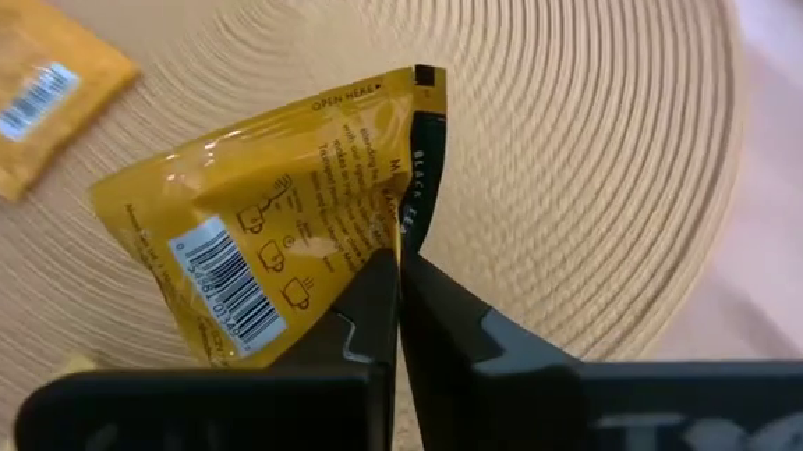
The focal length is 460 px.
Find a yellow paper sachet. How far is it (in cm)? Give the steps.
Position in the image: (254, 215)
Endpoints: (157, 283), (442, 163)
Span in pixels = sqrt((442 - 157)^2 + (283 - 163)^2) = 309 px
Physical span: about 7.1 cm
Distance = focal length * physical span / span in pixels = 460 * 7.1 / 309 = 10.6 cm
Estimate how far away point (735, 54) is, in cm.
18.9
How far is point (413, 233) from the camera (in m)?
0.107
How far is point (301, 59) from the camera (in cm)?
17.8
